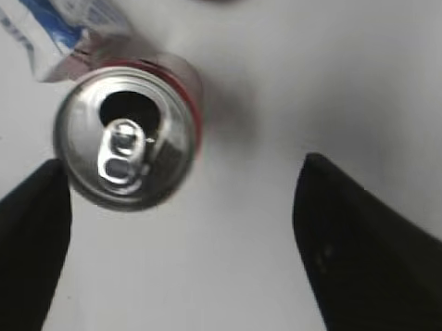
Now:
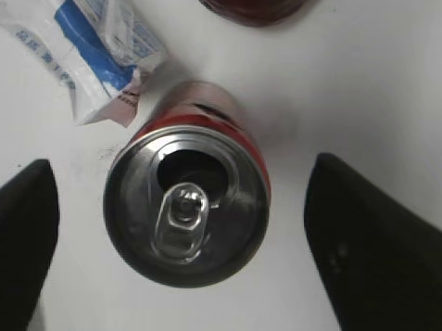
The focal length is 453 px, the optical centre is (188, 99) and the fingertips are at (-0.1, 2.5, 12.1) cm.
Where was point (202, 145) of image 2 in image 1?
[138, 87]
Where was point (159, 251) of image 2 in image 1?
[102, 179]
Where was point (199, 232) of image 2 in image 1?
[136, 162]
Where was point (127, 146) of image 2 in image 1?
[72, 87]
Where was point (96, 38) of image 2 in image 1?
[47, 2]
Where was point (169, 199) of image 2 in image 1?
[108, 133]
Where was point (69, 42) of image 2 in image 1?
[23, 6]
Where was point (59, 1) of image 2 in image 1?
out of view
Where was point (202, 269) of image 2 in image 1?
[142, 198]
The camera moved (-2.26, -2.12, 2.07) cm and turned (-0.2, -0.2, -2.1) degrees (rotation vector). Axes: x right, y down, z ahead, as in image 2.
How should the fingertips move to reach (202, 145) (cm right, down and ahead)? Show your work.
Match in image 1: (138, 87)
Lens distortion: small
With the camera's turn undone = (138, 87) rotated by (0.2, 0.2, 2.1) degrees = (140, 84)
Shift in x = 140 − 202 = -62 px
Pixels from centre = 140 − 188 = -48 px
Depth = (focal length × move right − pixels from centre × move ahead) ÷ shift = (453 × (-2.26) − (-48) × 2.07) ÷ (-62) = (-1023.78 − (-99.36)) ÷ (-62) = -924.42 ÷ (-62) = 14.9 cm
Right of the camera = (x − centre x) × depth ÷ focal length = (202 − 188) × 14.9 ÷ 453 = 0.5 cm
Down from the camera = (y − centre y) × depth ÷ focal length = (145 − 99) × 14.9 ÷ 453 = 1.5 cm
From the fingertips = (right, down, depth) − fingertips = (0.5, 1.5, 14.9) − (-0.1, 2.5, 12.1) = (0.6, -1.0, 2.8) cm
Is that point where the fingertips would close? no
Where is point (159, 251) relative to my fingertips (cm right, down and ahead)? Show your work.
Match in image 1: (102, 179)
Lens distortion: small
With the camera's turn undone = (102, 179) rotated by (0.2, 0.2, 2.1) degrees = (101, 174)
Shift in y = 174 − 251 = -77 px
Pixels from centre = 174 − 99 = 75 px
Depth = (focal length × move down − pixels from centre × move ahead) ÷ shift = (453 × (-2.12) − 75 × 2.07) ÷ (-77) = (-960.36 − 155.25) ÷ (-77) = -1115.61 ÷ (-77) = 14.5 cm
Right of the camera = (x − centre x) × depth ÷ focal length = (159 − 188) × 14.5 ÷ 453 = -0.9 cm
Down from the camera = (y − centre y) × depth ÷ focal length = (251 − 99) × 14.5 ÷ 453 = 4.9 cm
From the fingertips = (right, down, depth) − fingertips = (-0.9, 4.9, 14.5) − (-0.1, 2.5, 12.1) = (-0.8, 2.4, 2.4) cm
Is that point where the fingertips would close? no
